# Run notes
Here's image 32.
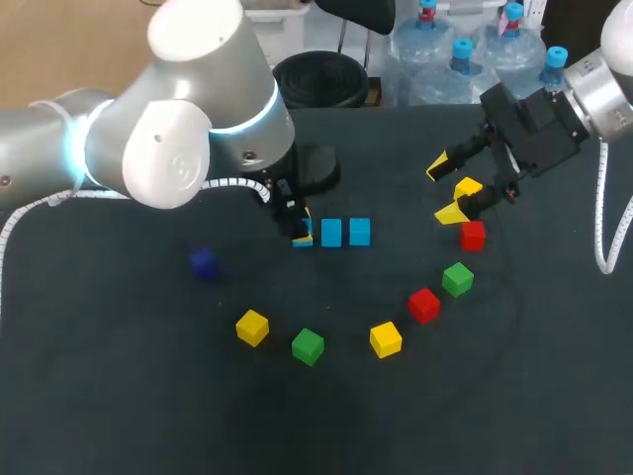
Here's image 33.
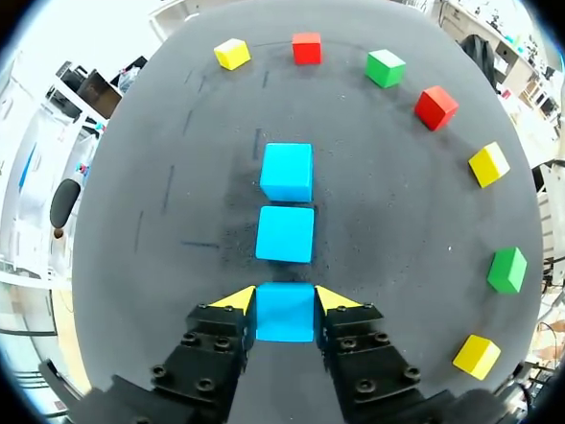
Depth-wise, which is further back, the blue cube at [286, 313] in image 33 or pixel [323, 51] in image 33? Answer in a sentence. Pixel [323, 51] in image 33 sits farther back.
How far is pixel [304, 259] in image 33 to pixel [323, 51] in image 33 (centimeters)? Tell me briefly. ~24.5 cm
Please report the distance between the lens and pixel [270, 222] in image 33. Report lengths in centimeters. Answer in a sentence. The depth is 11.3 cm.
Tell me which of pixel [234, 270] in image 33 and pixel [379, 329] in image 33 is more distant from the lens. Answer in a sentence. That's pixel [234, 270] in image 33.
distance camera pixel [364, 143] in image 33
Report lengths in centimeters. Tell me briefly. 14.9 cm from the camera.
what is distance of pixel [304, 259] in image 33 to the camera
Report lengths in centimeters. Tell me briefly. Looks like 10.5 cm.
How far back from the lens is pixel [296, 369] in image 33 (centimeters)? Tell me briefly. Approximately 11.2 cm.
